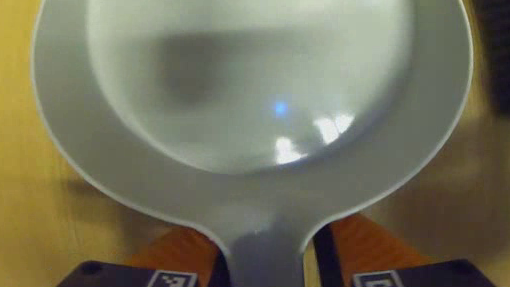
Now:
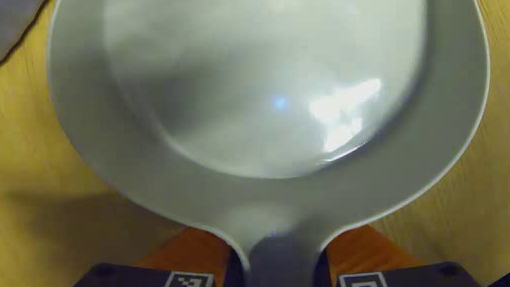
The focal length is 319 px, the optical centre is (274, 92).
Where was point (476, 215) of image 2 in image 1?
hidden
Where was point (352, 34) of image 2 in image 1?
out of view
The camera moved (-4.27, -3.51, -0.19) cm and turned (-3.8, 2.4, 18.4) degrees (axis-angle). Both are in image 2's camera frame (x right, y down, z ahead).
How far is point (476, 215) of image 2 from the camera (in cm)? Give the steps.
Same point in image 1: hidden, so can't triangulate
Depth by eye ≈ 17.7 cm
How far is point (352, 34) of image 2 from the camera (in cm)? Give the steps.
Same point in image 1: out of view, so can't triangulate
Depth by eye ≈ 15.5 cm
